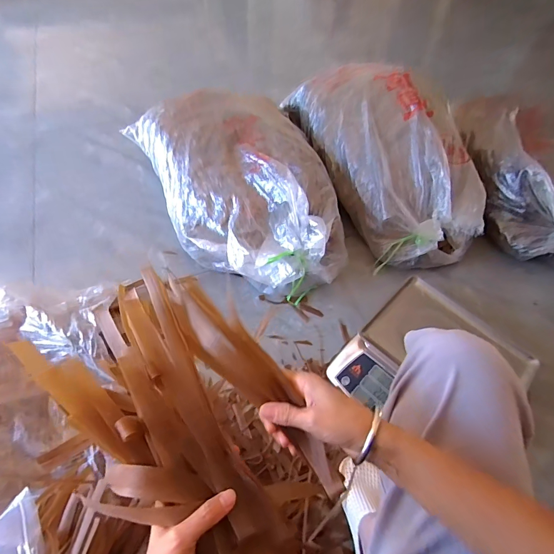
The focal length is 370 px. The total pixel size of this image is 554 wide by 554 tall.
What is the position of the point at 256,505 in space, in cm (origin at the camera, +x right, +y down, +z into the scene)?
(-2.0, 21.9, 35.5)

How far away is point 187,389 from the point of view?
39.1 centimetres

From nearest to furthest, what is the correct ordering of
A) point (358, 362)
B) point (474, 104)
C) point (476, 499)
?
point (476, 499) → point (358, 362) → point (474, 104)

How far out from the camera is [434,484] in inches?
13.41

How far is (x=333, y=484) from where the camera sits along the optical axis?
0.352 m

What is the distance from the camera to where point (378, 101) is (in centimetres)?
109.9

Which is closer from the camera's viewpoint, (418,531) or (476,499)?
(476,499)

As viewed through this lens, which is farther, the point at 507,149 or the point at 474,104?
the point at 474,104

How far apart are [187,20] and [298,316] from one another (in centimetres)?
166.7

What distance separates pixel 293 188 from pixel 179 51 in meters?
1.271

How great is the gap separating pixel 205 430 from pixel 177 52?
1825mm

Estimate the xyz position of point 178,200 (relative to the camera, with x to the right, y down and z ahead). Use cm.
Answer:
(-26.1, -20.3, 97.8)

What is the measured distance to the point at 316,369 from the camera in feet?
2.850

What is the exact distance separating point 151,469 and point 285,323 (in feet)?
2.104

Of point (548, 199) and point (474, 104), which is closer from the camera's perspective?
point (548, 199)

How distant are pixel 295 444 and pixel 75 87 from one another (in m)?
1.672

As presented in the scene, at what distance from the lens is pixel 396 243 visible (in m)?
1.005

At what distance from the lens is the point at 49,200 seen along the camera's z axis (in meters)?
1.125

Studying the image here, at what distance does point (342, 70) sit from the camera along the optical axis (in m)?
1.214

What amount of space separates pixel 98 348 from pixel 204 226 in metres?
0.381

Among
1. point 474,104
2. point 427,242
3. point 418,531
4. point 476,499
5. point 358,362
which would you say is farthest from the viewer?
point 474,104

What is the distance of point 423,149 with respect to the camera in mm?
1042

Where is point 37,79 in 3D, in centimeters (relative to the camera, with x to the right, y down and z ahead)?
(-99.5, -81.9, 153.4)
